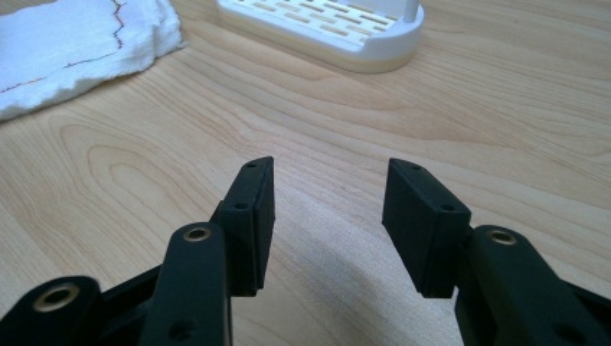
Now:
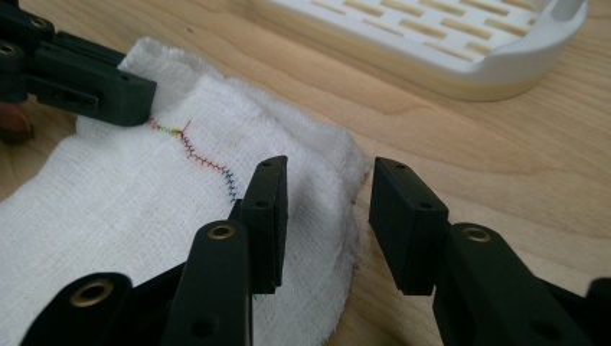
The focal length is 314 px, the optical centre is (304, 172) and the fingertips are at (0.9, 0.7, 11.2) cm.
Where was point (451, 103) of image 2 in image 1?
[352, 74]
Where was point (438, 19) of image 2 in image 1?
[333, 14]
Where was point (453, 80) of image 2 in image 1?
[348, 57]
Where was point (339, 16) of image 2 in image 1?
[270, 13]
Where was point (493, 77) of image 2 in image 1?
[374, 54]
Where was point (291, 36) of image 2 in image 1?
[247, 35]
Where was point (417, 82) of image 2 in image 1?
[327, 60]
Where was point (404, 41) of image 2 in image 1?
[313, 29]
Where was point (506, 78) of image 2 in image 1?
[380, 54]
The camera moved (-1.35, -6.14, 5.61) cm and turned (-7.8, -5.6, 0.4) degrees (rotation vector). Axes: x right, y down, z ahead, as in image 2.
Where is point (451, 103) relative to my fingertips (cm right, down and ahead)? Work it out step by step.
In image 1: (352, 74)
Lens distortion: small
With the camera's turn undone = (352, 74) rotated by (7.8, 5.6, -0.4) degrees = (387, 22)
Parallax in y = 22 − 103 = -81 px
Pixels from centre = 22 − 172 = -150 px
Depth = (focal length × move down − pixels from centre × move ahead) / parallax = (314 × (-6.14) − (-150) × 5.61) / (-81) = (-1927.96 − (-841.5)) / (-81) = -1086.46 / (-81) = 13.4 cm
Right of the camera = (x − centre x) × depth / focal length = (451 − 304) × 13.4 / 314 = 6.3 cm
Down from the camera = (y − centre y) × depth / focal length = (103 − 172) × 13.4 / 314 = -2.9 cm
Offset = (right, down, depth) − fingertips = (6.3, -2.9, 13.4) − (0.9, 0.7, 11.2) = (5.4, -3.6, 2.2) cm
Is that point where the fingertips would close? no
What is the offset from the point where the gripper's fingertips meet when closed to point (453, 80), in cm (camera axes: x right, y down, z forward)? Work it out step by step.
In image 1: (348, 57)
Lens distortion: small
With the camera's turn undone = (348, 57) rotated by (7.8, 5.6, -0.4) degrees = (383, 2)
Parallax in y = 2 − 80 = -78 px
Pixels from centre = 2 − 172 = -170 px
Depth = (focal length × move down − pixels from centre × move ahead) / parallax = (314 × (-6.14) − (-170) × 5.61) / (-78) = (-1927.96 − (-953.7)) / (-78) = -974.26 / (-78) = 12.5 cm
Right of the camera = (x − centre x) × depth / focal length = (453 − 304) × 12.5 / 314 = 5.9 cm
Down from the camera = (y − centre y) × depth / focal length = (80 − 172) × 12.5 / 314 = -3.7 cm
Offset = (right, down, depth) − fingertips = (5.9, -3.7, 12.5) − (0.9, 0.7, 11.2) = (5.0, -4.4, 1.3) cm
Is that point where the fingertips would close? no
